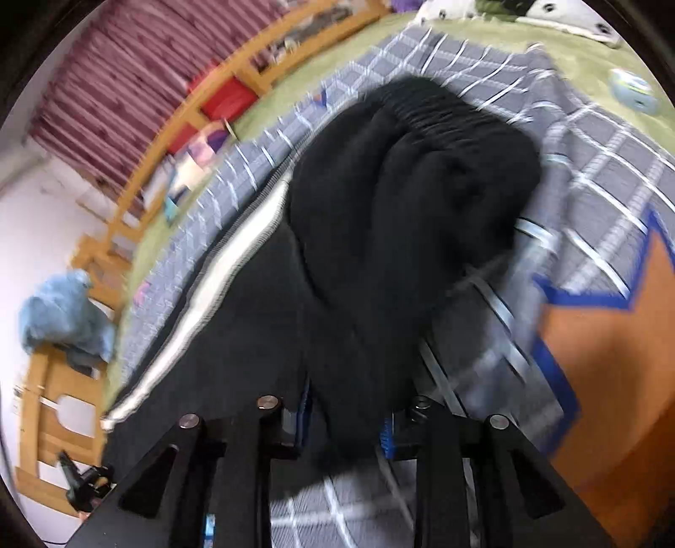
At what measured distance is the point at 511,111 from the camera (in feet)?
0.447

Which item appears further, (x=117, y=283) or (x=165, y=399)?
(x=117, y=283)

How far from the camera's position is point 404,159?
0.325ft

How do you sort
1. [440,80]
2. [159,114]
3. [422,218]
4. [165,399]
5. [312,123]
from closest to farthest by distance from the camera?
[422,218]
[440,80]
[165,399]
[312,123]
[159,114]

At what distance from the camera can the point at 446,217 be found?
0.289ft

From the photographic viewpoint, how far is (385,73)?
0.897 ft

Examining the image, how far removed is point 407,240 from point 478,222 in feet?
0.094

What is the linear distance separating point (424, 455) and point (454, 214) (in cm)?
8.0

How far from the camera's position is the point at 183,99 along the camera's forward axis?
1431 millimetres

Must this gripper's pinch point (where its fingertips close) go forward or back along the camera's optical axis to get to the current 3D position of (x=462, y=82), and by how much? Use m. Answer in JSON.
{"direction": "forward", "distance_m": 0.057}

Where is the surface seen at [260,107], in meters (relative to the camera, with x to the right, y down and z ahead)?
(-0.286, -0.637, 0.723)

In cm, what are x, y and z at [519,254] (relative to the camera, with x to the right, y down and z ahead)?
(7.4, -1.4, 9.1)

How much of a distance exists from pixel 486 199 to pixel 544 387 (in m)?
0.079

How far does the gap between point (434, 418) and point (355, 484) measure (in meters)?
0.070

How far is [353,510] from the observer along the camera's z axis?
0.096m

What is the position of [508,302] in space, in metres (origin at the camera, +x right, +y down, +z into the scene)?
(0.068, 0.006, 0.092)

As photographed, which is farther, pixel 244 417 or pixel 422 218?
pixel 422 218

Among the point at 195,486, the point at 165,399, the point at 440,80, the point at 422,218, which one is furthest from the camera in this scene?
the point at 165,399

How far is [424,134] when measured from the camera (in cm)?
9.9

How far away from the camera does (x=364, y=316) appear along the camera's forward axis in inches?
3.79

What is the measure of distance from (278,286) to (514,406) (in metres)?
0.168

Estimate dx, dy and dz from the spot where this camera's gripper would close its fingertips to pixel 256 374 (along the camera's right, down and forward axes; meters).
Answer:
(-0.061, 0.024, 0.040)

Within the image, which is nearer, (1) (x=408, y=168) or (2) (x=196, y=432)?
(2) (x=196, y=432)

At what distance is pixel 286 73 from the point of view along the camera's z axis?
0.764 meters

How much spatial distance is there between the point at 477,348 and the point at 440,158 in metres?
0.080

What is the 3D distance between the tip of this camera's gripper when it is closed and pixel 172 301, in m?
0.381

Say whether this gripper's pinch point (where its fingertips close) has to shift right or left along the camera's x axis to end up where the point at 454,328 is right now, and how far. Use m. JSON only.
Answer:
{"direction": "right", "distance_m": 0.049}
